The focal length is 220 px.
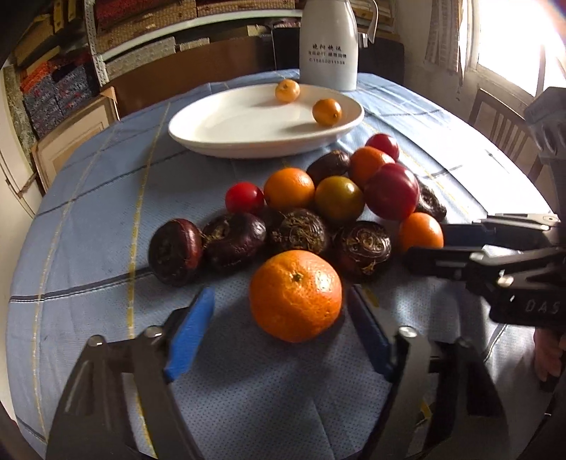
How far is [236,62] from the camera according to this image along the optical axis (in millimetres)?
864

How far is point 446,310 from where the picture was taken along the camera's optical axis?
4.20 inches

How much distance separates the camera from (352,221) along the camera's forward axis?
5.53 inches

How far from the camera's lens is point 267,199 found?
0.150m

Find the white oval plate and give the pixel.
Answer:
(198,138)

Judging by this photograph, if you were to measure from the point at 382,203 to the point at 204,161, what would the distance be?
0.622 feet

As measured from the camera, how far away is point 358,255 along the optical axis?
0.120 meters

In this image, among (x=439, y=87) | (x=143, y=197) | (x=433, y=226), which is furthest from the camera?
(x=439, y=87)

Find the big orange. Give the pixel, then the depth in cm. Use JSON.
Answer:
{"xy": [295, 295], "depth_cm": 8.9}

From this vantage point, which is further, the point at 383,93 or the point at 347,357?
the point at 383,93

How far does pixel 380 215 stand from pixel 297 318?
93 millimetres

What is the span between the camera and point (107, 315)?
0.383 feet

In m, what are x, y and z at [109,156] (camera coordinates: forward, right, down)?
(0.284, -0.307, -0.138)

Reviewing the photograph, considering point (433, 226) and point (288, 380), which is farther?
point (433, 226)

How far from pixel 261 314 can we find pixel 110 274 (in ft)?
0.463

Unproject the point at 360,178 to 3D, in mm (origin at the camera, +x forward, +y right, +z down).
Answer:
(158, 63, -42)

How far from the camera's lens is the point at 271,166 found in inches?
8.25

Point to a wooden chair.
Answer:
(495,120)

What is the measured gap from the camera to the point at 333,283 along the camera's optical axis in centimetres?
9.9

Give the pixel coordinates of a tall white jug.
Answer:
(329,42)

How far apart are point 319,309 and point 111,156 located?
0.402 m
